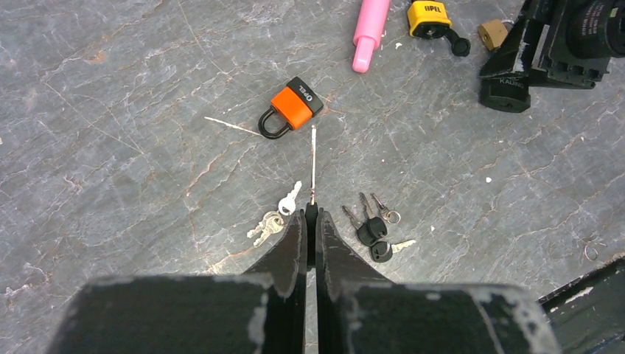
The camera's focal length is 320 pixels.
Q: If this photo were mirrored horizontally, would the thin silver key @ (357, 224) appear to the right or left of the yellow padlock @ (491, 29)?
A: right
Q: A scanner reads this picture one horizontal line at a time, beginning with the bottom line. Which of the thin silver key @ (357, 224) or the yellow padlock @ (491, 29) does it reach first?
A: the thin silver key
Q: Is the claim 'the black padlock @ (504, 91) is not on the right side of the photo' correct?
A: no
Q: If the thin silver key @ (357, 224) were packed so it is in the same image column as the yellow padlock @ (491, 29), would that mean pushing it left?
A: no
